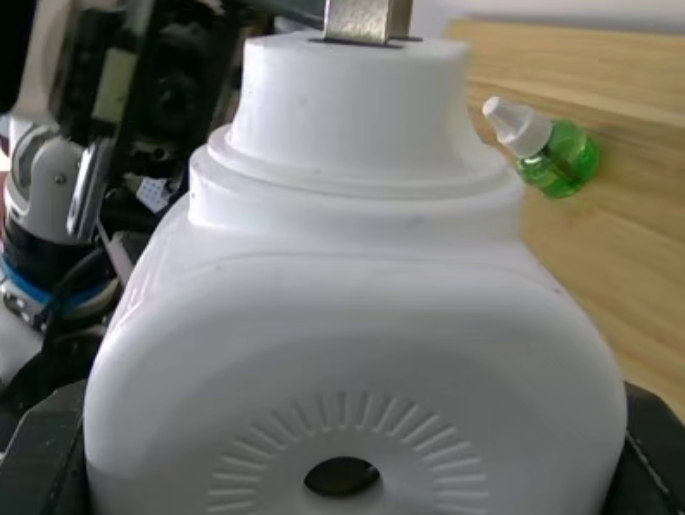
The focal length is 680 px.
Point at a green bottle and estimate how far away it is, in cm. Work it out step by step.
Position in the image: (556, 154)
Edge pixels: (483, 110), (589, 177)
Size in pixels = √((589 − 483)² + (177 − 110)²) = 125 px
Real size ≈ 7.9 cm
Distance = focal length × real size / size in pixels = 680 × 7.9 / 125 = 43.0 cm
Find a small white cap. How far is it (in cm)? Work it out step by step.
Position in the image: (521, 132)
Edge pixels: (484, 108), (544, 145)
Size in pixels = √((544 − 484)² + (145 − 108)²) = 70 px
Real size ≈ 4.5 cm
Distance = focal length × real size / size in pixels = 680 × 4.5 / 70 = 43.7 cm
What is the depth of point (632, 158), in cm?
39.7
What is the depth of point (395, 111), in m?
0.066
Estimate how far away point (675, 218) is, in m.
0.355
